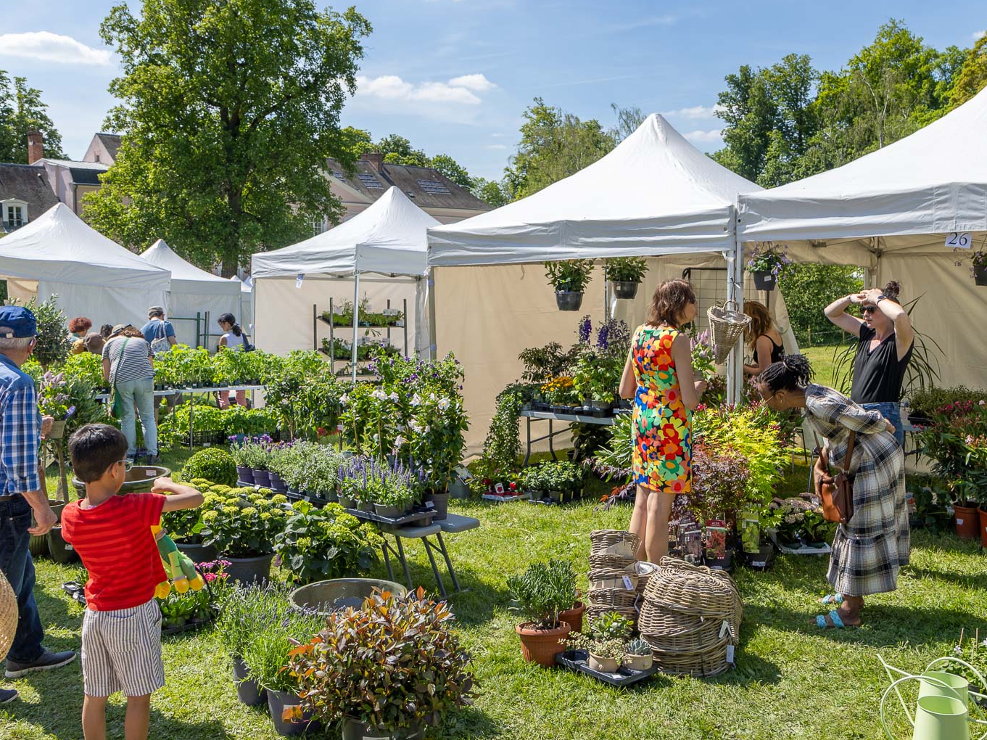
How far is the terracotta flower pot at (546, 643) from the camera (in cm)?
410.9
